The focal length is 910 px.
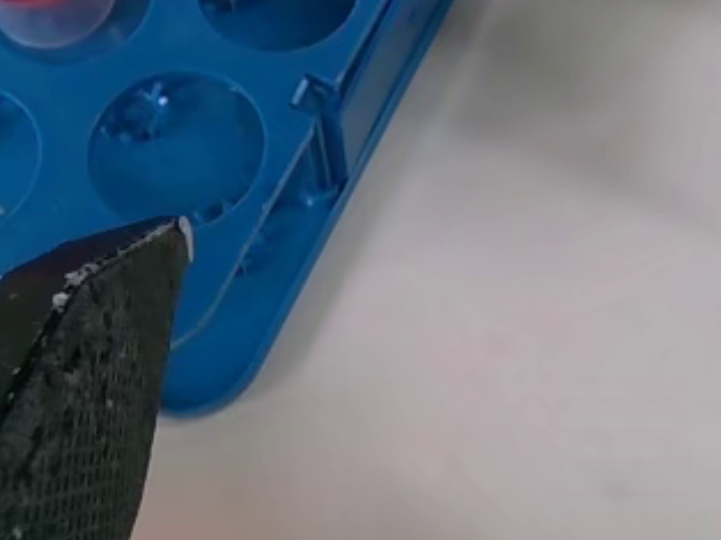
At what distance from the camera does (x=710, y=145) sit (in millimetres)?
188

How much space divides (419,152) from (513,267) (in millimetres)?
32

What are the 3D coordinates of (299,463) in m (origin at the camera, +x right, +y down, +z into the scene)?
(-0.011, 0.035, 0.173)

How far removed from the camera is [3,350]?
0.069 m

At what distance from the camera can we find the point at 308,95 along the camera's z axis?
0.150 metres

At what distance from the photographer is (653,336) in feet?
0.578

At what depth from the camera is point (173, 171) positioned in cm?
18.9

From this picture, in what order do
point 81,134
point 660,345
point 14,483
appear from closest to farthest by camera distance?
1. point 14,483
2. point 81,134
3. point 660,345

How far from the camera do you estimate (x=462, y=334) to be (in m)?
0.179

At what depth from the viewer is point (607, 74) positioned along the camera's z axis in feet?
0.640

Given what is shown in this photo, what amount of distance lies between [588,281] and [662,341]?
0.018m

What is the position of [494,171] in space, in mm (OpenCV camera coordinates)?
(28, -21, 190)

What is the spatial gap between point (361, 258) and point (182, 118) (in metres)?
0.049

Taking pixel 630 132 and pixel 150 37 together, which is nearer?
pixel 150 37

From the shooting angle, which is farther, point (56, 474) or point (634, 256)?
point (634, 256)

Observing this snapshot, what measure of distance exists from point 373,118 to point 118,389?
10.9cm

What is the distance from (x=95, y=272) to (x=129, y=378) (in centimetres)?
1.2

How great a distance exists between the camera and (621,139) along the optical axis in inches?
7.48

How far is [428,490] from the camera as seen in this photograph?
6.70 inches

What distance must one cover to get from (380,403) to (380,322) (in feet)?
0.052

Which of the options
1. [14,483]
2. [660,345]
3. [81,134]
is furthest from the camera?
[660,345]

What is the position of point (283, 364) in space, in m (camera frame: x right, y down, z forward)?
(-0.015, 0.018, 0.180)

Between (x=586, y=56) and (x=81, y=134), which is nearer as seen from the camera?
(x=81, y=134)
